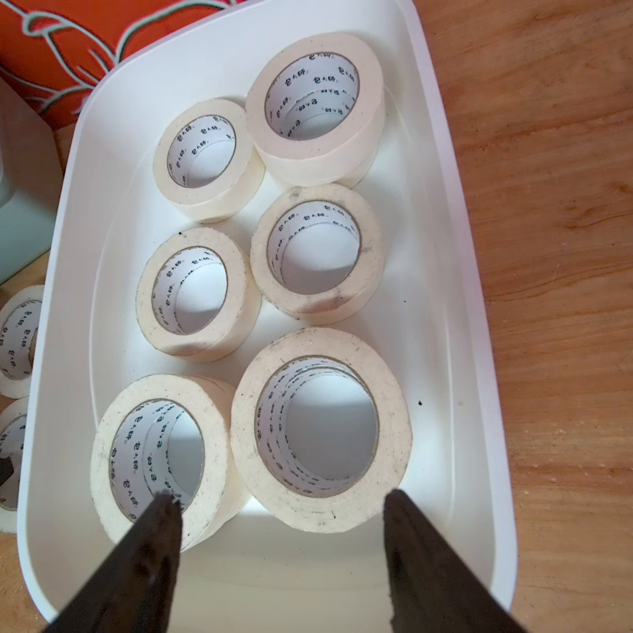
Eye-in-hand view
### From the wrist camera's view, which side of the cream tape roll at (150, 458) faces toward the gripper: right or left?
right

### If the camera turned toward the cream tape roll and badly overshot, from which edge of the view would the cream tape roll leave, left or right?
right

